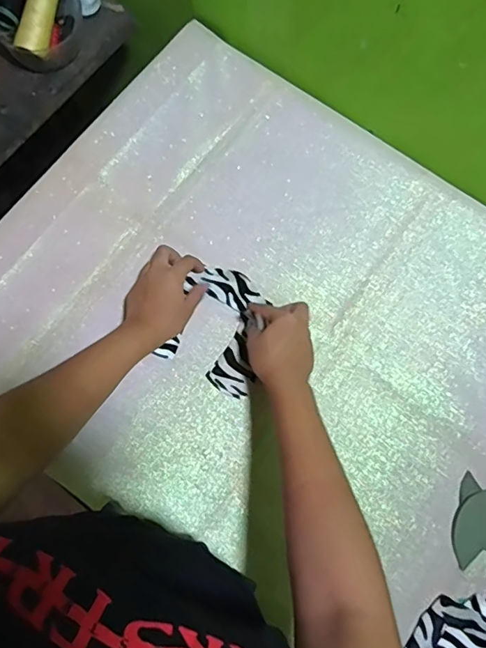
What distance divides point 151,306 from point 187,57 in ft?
1.274

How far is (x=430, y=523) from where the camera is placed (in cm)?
56.2

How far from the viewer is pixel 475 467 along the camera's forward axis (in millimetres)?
583

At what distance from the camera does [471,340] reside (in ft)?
2.068

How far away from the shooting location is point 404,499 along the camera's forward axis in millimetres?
571

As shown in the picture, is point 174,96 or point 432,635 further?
point 174,96

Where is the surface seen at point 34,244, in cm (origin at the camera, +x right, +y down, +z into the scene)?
(-26.6, -10.2, 59.7)

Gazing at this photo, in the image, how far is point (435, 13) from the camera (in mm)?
501

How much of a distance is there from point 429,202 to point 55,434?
54.2 cm

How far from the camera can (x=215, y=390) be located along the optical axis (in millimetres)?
582

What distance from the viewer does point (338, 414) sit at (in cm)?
58.9

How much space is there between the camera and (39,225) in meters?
0.602

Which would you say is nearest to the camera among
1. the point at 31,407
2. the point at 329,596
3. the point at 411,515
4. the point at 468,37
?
the point at 329,596

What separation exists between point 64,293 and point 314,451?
1.181ft

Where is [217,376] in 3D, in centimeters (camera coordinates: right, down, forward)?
(-3.1, 6.3, 58.3)

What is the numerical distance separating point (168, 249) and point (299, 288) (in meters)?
0.173

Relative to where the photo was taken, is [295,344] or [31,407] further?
[295,344]

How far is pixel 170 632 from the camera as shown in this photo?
0.740ft

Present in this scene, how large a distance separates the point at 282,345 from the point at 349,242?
21.1 centimetres

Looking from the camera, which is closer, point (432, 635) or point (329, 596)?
point (329, 596)

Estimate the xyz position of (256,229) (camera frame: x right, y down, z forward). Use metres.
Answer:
(0.015, -0.123, 0.641)

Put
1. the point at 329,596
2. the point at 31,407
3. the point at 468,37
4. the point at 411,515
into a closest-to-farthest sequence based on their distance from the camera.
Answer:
the point at 329,596 → the point at 31,407 → the point at 468,37 → the point at 411,515

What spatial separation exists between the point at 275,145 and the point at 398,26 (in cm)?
19.5
